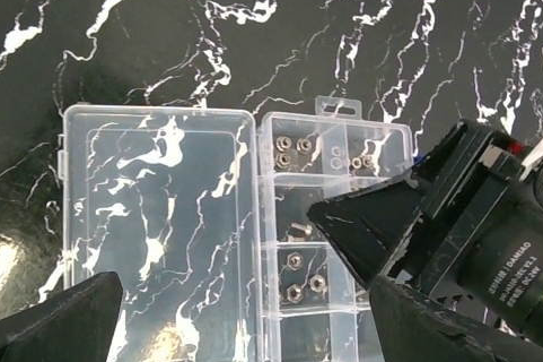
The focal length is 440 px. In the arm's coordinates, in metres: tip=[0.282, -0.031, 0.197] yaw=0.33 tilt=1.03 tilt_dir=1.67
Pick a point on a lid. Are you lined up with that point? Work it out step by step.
Lid: at (160, 180)
Spot straight below the gripper: (155, 287)
Offset right in the image ≈ 0.000 m
Offset up in the image ≈ 0.079 m
Image right, in the arm's axes = (cos(yaw), sin(yaw)) = (cos(0.33), sin(0.33)) = (0.946, 0.324)
Image up, in the arm's axes = (-sin(yaw), cos(yaw)) = (-0.324, 0.946)
Move = offset right * image right + offset up * image up = 0.000 * (0.946, 0.324) + 0.079 * (-0.324, 0.946) = (-0.026, 0.075) m
New position = tip + move = (0.282, -0.031) + (-0.026, 0.075) = (0.256, 0.044) m
Length of the move = sqrt((-0.026)^2 + 0.075^2) = 0.079 m
Lined up (within 0.02 m)? 0.079 >= 0.02, so no
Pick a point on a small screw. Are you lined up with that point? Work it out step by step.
Small screw: at (292, 259)
Spot straight below the gripper: (155, 287)
Offset right in the image ≈ 0.110 m
Offset up in the image ≈ 0.024 m
Image right, in the arm's axes = (cos(yaw), sin(yaw)) = (cos(0.33), sin(0.33)) = (0.946, 0.324)
Image up, in the arm's axes = (-sin(yaw), cos(yaw)) = (-0.324, 0.946)
Move = offset right * image right + offset up * image up = 0.110 * (0.946, 0.324) + 0.024 * (-0.324, 0.946) = (0.096, 0.058) m
New position = tip + move = (0.282, -0.031) + (0.096, 0.058) = (0.378, 0.027) m
Length of the move = sqrt(0.096^2 + 0.058^2) = 0.112 m
Lined up (within 0.02 m)? 0.112 >= 0.02, so no
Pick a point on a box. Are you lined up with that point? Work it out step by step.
Box: at (187, 203)
Spot straight below the gripper: (155, 287)
Offset right in the image ≈ 0.022 m
Offset up in the image ≈ 0.063 m
Image right, in the arm's axes = (cos(yaw), sin(yaw)) = (cos(0.33), sin(0.33)) = (0.946, 0.324)
Image up, in the arm's axes = (-sin(yaw), cos(yaw)) = (-0.324, 0.946)
Move = offset right * image right + offset up * image up = 0.022 * (0.946, 0.324) + 0.063 * (-0.324, 0.946) = (0.000, 0.067) m
New position = tip + move = (0.282, -0.031) + (0.000, 0.067) = (0.282, 0.036) m
Length of the move = sqrt(0.000^2 + 0.067^2) = 0.067 m
Lined up (within 0.02 m)? 0.067 >= 0.02, so no
